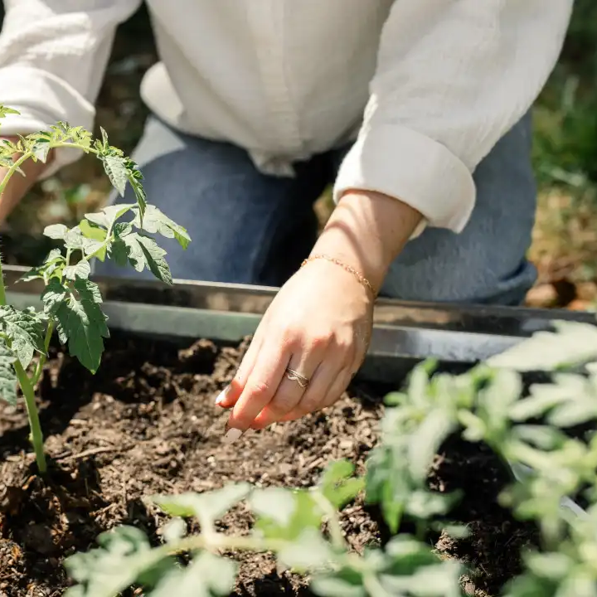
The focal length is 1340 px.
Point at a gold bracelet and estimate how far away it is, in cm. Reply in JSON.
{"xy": [347, 270], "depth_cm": 99.1}
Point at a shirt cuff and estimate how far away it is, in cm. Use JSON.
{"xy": [410, 176], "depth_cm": 103.1}
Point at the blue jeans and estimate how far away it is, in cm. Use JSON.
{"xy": [289, 226], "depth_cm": 133.9}
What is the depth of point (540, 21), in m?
1.063
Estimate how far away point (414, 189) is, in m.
1.031
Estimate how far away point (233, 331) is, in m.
1.126
